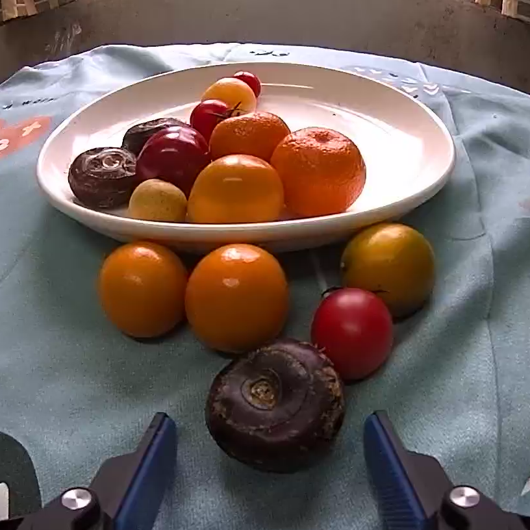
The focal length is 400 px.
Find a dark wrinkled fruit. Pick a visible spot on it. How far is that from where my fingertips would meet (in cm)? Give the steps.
Where the fingertips would meet: pixel (276, 429), depth ≈ 12.9 cm
Dark wrinkled fruit: pixel (276, 403), depth ≈ 11.6 cm
Forward = object depth - fingertip depth = 11.6 - 12.9 = -1.3 cm
Right of the fingertips ≈ 0.0 cm
Down from the fingertips ≈ -1.2 cm
Straight-line distance = √(forward² + right² + down²) = √((-1.3)² + 0.0² + (-1.2)²) = 1.8 cm
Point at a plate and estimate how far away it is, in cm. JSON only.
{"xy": [406, 145], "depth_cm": 23.3}
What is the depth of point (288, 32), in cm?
79.9
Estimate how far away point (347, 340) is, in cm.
13.1
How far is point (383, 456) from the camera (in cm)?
9.7
